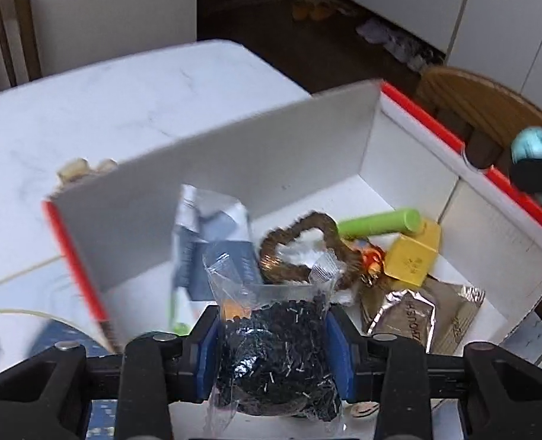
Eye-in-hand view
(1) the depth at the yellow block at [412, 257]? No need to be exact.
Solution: Roughly 12 inches.
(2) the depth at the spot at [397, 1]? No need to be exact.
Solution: Roughly 78 inches.
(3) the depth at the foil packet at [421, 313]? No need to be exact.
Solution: Roughly 11 inches.
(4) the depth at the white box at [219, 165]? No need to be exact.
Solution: Roughly 12 inches.
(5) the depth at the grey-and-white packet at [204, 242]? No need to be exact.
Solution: Roughly 11 inches.
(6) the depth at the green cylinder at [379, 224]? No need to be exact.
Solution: Roughly 13 inches.
